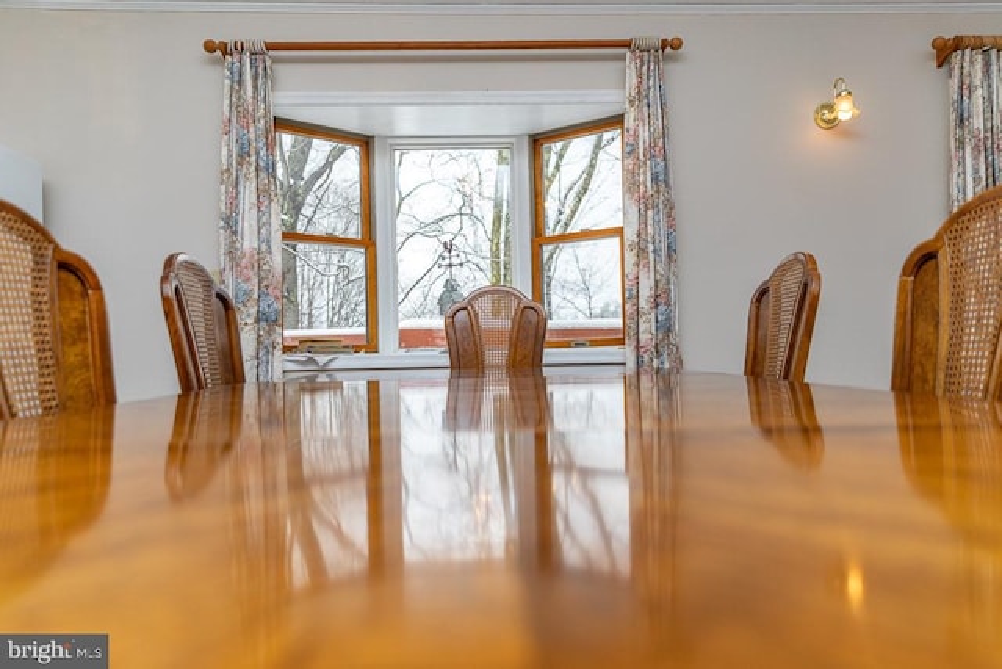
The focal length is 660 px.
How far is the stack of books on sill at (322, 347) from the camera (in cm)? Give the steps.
Edge pixels: (296, 346), (354, 347)
True size ≈ 31.6 cm
Apparent size = √((354 - 296)² + (347 - 346)²) = 58 px
Distance from the camera = focal length · true size / apparent size = 660 · 31.6 / 58 = 359.6 cm
